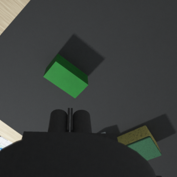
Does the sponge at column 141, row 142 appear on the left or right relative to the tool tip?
right
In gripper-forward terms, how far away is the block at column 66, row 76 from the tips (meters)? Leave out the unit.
0.203
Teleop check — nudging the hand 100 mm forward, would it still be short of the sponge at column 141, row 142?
yes
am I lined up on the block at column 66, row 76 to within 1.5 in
no
